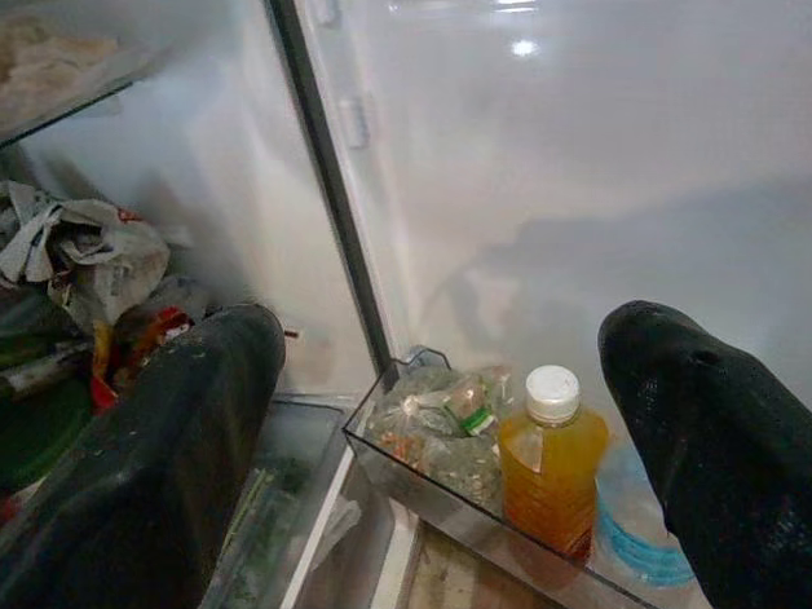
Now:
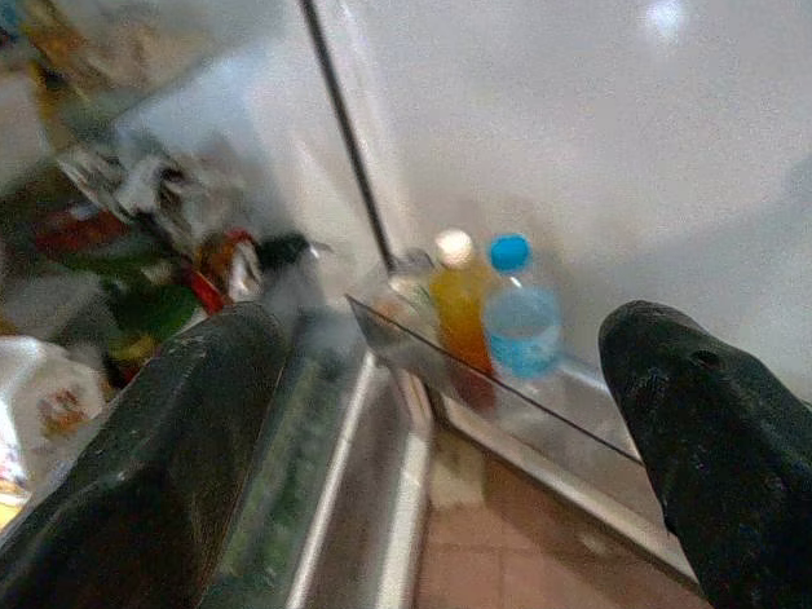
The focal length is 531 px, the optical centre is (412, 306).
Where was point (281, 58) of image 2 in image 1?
[235, 78]
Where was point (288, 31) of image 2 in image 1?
[246, 40]
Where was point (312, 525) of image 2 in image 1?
out of view
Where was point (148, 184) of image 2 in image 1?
[36, 243]
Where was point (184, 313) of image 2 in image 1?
[68, 436]
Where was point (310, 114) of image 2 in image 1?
[278, 157]
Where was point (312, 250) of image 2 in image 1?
hidden
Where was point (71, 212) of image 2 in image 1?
out of view
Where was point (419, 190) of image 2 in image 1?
[424, 273]
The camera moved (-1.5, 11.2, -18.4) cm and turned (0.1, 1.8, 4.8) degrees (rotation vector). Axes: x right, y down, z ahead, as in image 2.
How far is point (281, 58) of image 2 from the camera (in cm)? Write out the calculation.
Same point in image 1: (235, 78)
Lens distortion: small
Without the rotation = (235, 78) rotated by (-0.1, -1.8, -4.8) degrees = (198, 93)
Disparity in x = 198 - 281 = -83 px
Pixels from centre = 198 - 412 = -214 px
Depth = (focal length × move right - pixels from centre × move ahead) / disparity = (531 × (-1.5) - (-214) × (-18.4)) / (-83) = (-796.5 - 3937.6) / (-83) = -4734.1 / (-83) = 57.0 cm
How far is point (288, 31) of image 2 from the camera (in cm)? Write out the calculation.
Same point in image 1: (246, 40)
Lens distortion: small
Without the rotation = (246, 40) rotated by (-0.1, -1.8, -4.8) degrees = (206, 54)
Disparity in x = 206 - 288 = -82 px
Pixels from centre = 206 - 412 = -206 px
Depth = (focal length × move right - pixels from centre × move ahead) / disparity = (531 × (-1.5) - (-206) × (-18.4)) / (-82) = (-796.5 - 3790.4) / (-82) = -4586.9 / (-82) = 55.9 cm
